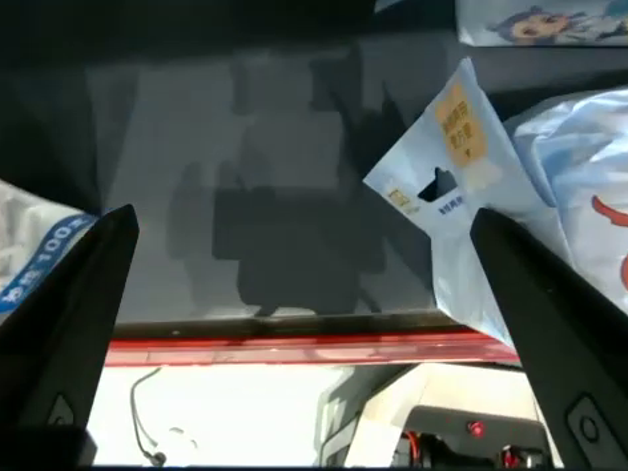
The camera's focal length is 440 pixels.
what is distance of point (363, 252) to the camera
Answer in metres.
That's 0.208 m.
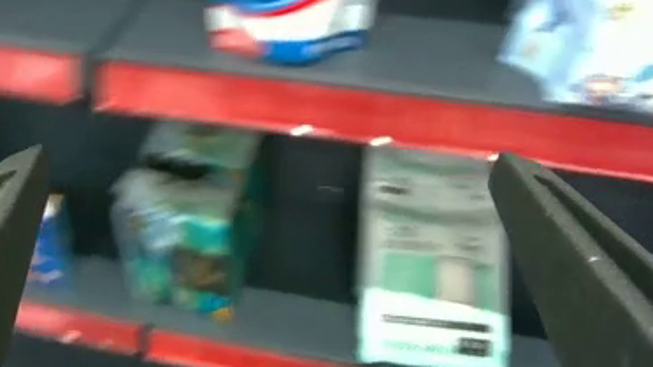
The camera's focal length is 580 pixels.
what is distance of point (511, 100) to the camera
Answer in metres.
That's 0.468 m.
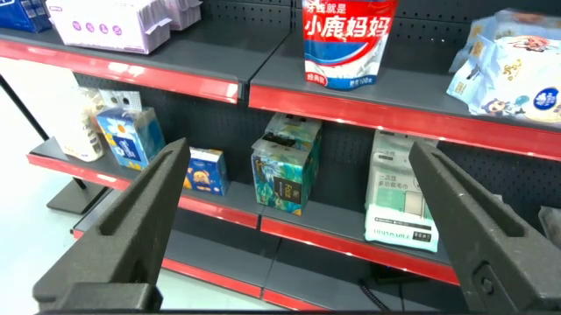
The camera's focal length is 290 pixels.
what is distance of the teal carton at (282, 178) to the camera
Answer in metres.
That's 0.686 m.
